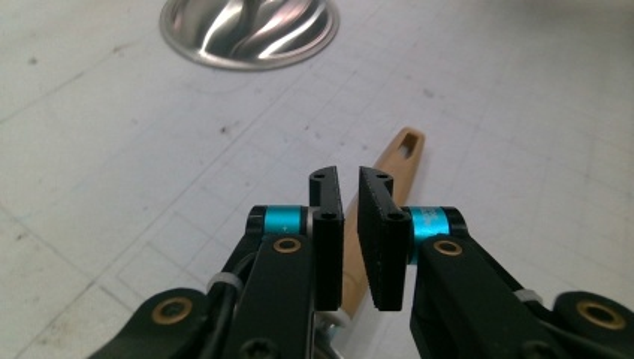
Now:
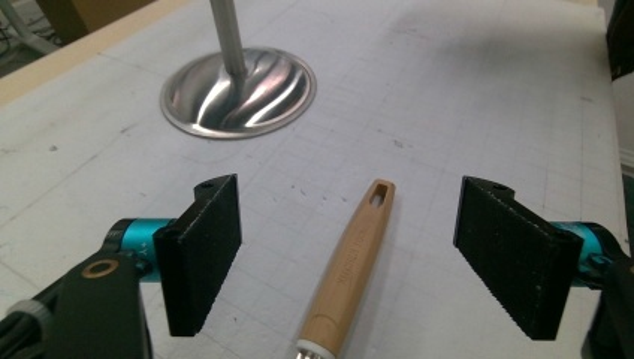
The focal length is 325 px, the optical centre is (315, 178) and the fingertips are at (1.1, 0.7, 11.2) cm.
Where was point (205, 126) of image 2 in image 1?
[211, 53]
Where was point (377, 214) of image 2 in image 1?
[405, 167]
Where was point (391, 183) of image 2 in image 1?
[421, 133]
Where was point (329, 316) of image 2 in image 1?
[349, 273]
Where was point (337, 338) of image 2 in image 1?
[355, 298]
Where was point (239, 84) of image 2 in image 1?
[252, 11]
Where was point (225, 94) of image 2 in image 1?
[235, 21]
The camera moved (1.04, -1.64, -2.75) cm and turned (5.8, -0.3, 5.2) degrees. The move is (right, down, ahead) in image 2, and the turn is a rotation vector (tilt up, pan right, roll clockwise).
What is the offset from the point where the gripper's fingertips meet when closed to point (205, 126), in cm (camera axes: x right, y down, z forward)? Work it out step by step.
Same point in image 1: (211, 53)
Lens distortion: small
Without the rotation = (211, 53) rotated by (-5.8, 0.3, -5.2) degrees = (207, 99)
Shift in y = 99 - 126 = -27 px
Pixels from centre = 99 - 178 = -79 px
Depth = (focal length · move down - pixels from centre · move ahead) / shift = (325 · (-1.64) - (-79) · (-2.75)) / (-27) = (-533 - 217.25) / (-27) = -750.25 / (-27) = 27.8 cm
Right of the camera = (x - centre x) · depth / focal length = (205 - 315) · 27.8 / 325 = -9.4 cm
Down from the camera = (y - centre y) · depth / focal length = (126 - 178) · 27.8 / 325 = -4.4 cm
Offset = (right, down, depth) - fingertips = (-9.4, -4.4, 27.8) - (1.1, 0.7, 11.2) = (-10.5, -5.1, 16.6) cm
Is that point where the fingertips would close? no
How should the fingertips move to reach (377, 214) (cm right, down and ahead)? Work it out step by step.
Same point in image 1: (405, 167)
Lens distortion: small
Without the rotation = (405, 167) rotated by (-5.8, 0.3, -5.2) degrees = (407, 192)
Shift in x = 407 - 377 = 30 px
Pixels from centre = 407 - 315 = 92 px
Depth = (focal length · move right - pixels from centre · move ahead) / shift = (325 · 1.04 - 92 · (-2.75)) / 30 = (338 - (-253)) / 30 = 591 / 30 = 19.7 cm
Right of the camera = (x - centre x) · depth / focal length = (377 - 315) · 19.7 / 325 = 3.8 cm
Down from the camera = (y - centre y) · depth / focal length = (214 - 178) · 19.7 / 325 = 2.2 cm
Offset = (right, down, depth) - fingertips = (3.8, 2.2, 19.7) - (1.1, 0.7, 11.2) = (2.7, 1.5, 8.5) cm
Is that point where the fingertips would close? no
